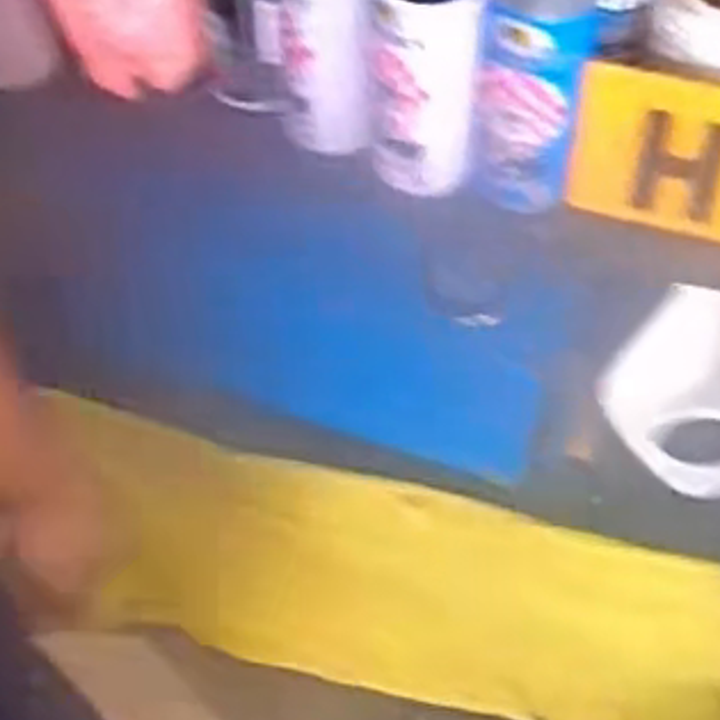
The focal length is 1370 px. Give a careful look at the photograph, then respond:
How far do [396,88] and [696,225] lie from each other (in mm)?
207

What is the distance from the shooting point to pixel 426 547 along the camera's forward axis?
3.910ft

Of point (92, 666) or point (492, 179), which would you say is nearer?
point (92, 666)

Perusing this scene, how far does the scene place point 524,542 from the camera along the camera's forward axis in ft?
3.793

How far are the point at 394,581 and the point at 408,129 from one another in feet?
1.779

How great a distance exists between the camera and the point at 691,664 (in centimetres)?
120.8

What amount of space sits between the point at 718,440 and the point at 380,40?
0.468 meters

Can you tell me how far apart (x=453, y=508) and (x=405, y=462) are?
0.059 m

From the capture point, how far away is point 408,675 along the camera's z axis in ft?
4.695

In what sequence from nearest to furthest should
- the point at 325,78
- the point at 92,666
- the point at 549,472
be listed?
the point at 92,666 < the point at 325,78 < the point at 549,472

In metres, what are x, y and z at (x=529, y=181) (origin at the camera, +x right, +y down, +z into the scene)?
(0.104, -0.110, 0.833)

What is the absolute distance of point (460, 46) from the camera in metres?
0.749

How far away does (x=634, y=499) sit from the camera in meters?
1.102

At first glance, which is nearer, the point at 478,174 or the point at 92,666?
the point at 92,666

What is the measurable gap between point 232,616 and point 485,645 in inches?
10.45

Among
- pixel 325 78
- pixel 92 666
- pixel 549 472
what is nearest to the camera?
pixel 92 666

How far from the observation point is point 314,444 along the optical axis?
1.140m

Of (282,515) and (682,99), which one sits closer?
(682,99)

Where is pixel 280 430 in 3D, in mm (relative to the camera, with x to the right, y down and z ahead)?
(-64, 57, 1135)

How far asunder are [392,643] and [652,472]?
15.02 inches

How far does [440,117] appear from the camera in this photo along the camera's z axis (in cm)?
79.7

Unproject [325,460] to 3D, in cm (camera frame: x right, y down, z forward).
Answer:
(-2.7, 8.2, 114.8)

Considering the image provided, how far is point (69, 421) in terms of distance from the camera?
1152 millimetres
